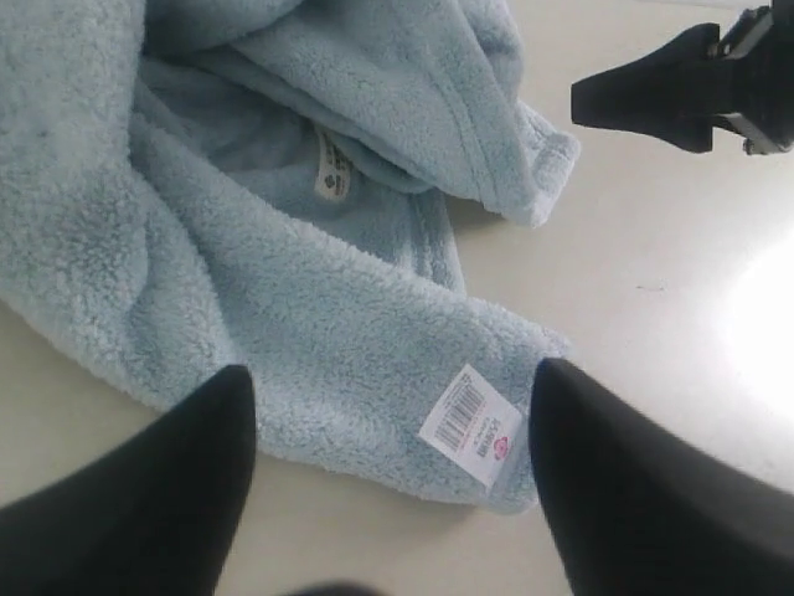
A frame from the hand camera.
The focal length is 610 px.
If the gripper moved straight forward, would it pass the towel at pixel column 246, row 239 at a distance of more than 3 cm? Yes or no?
Answer: yes
For the white label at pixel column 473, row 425 to end up at the towel at pixel column 246, row 239, does it shift right or left?
Answer: left
which way does the white label move in the image to get to the towel at pixel column 246, row 239, up or down?
Answer: up
